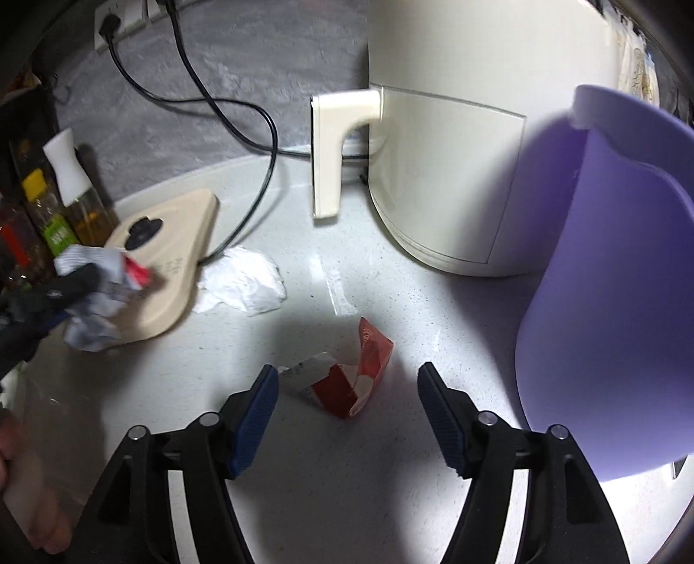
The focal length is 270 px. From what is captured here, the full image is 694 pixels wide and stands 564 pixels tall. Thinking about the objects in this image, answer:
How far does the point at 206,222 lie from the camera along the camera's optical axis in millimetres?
250

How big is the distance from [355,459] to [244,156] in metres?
0.348

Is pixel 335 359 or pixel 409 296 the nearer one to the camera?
pixel 335 359

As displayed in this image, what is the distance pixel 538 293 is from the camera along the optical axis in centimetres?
13.4

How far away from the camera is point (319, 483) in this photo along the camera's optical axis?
0.114 metres

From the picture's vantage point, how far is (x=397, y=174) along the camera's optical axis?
0.184m

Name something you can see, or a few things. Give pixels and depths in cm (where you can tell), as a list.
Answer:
- crumpled white tissue (243,286): 18.9 cm
- cream air fryer (455,152): 12.9 cm
- purple bin (615,282)

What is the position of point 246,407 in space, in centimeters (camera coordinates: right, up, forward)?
(-3.5, -3.8, 8.3)

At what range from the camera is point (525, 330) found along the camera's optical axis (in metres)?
0.141

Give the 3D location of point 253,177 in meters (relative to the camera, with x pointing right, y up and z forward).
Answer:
(-0.122, 0.156, 0.307)

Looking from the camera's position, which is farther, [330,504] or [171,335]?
[171,335]

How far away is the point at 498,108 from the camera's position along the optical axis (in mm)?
97

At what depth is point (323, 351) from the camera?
16.8 centimetres

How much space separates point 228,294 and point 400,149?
0.166 meters

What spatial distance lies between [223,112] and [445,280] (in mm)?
316

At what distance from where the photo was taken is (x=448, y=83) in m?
0.102

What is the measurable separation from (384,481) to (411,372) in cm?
6.7

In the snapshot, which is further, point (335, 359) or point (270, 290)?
point (270, 290)
